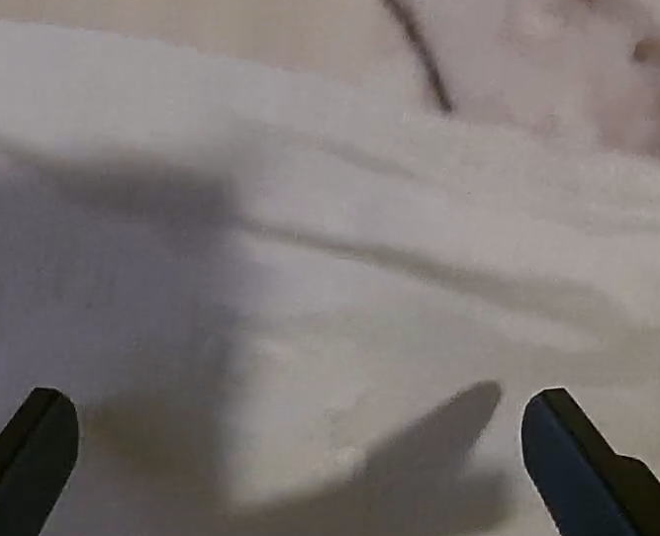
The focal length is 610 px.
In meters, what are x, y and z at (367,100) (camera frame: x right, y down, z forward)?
(0.009, -0.040, 0.141)

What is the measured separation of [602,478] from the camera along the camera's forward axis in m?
0.084

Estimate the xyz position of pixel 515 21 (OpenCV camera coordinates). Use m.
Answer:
(0.049, -0.063, 0.143)

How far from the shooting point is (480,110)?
142 millimetres

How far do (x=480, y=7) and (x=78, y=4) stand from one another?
0.105 m

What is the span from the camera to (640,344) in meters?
0.140

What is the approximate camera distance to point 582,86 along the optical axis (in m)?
0.144

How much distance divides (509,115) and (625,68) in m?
0.040

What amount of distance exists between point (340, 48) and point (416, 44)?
0.062 feet

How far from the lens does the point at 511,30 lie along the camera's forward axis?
0.470ft

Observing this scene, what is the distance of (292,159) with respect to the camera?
0.475 feet

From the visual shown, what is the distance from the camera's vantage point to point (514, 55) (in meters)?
0.143

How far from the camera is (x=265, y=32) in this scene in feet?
0.460

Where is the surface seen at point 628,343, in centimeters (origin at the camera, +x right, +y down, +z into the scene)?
(7.6, 2.0, 14.0)

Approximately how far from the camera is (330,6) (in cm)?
14.1
